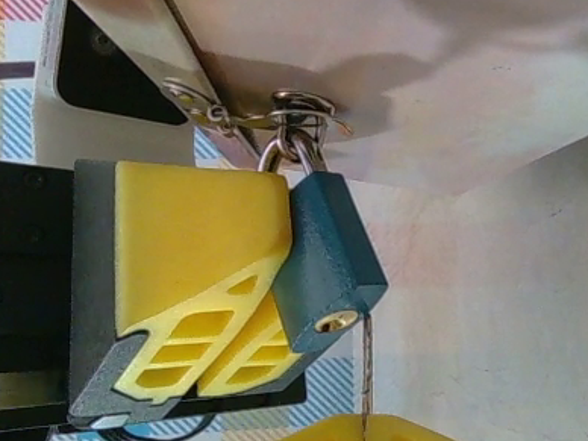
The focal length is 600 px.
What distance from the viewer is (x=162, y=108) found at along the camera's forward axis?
0.182 meters

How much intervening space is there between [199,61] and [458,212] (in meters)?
0.242

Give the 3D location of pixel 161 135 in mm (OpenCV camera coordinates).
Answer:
(-39, -25, 182)

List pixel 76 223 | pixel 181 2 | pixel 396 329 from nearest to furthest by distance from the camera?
pixel 181 2 < pixel 76 223 < pixel 396 329

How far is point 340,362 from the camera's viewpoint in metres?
0.780

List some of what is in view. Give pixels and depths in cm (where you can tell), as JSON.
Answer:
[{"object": "key", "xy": [365, 379]}, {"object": "padlock", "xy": [325, 256], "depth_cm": 9.8}]

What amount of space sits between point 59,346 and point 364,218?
0.476 meters

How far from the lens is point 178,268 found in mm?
109

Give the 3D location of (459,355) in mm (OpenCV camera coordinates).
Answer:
(90, 73, 315)

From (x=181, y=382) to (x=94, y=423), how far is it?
0.025 meters

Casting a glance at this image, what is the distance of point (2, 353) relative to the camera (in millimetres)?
155

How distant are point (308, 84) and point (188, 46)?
24 millimetres

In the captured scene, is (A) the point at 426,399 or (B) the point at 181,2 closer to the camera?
(B) the point at 181,2

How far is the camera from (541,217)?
0.219 meters

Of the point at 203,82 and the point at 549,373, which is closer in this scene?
the point at 203,82

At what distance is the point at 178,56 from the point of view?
9.5cm

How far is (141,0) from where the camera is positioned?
79mm

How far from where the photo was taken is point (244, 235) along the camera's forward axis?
108 millimetres
